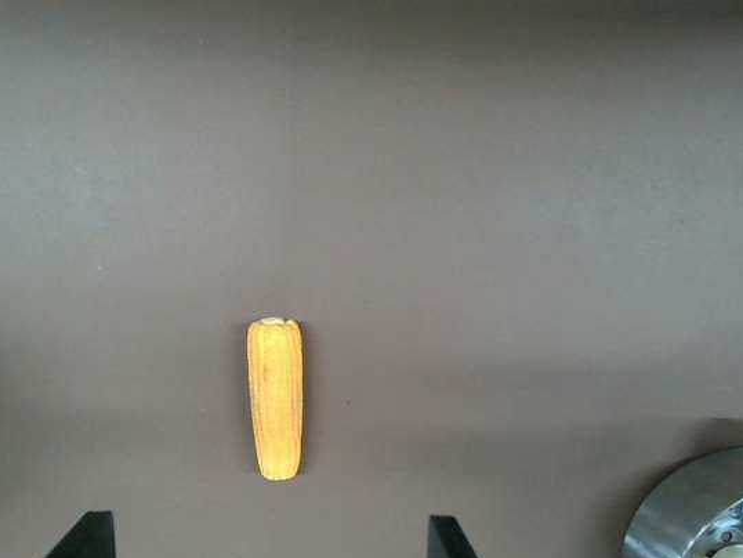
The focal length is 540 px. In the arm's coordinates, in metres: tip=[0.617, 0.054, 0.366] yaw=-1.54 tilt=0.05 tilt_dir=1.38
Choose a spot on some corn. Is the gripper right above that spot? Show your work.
Corn: at (272, 337)
Spot straight below the gripper: (313, 354)
Error right in the picture ≈ -0.035 m
Error up in the picture ≈ 0.022 m
Picture right, in the arm's axes = (cos(yaw), sin(yaw)) = (cos(-1.54), sin(-1.54)) = (0.031, -1.000)
Picture up, in the arm's axes = (-sin(yaw), cos(yaw)) = (1.000, 0.031)
Move = error right · picture right + error up · picture up = -0.035 · (0.031, -1.000) + 0.022 · (1.000, 0.031) = (0.021, 0.036) m
New position = tip + move = (0.617, 0.054) + (0.021, 0.036) = (0.638, 0.090) m
Distance to move = √(0.021² + 0.036²) = 0.042 m
Lined up (within 0.02 m)? 0.042 ≥ 0.02, so no
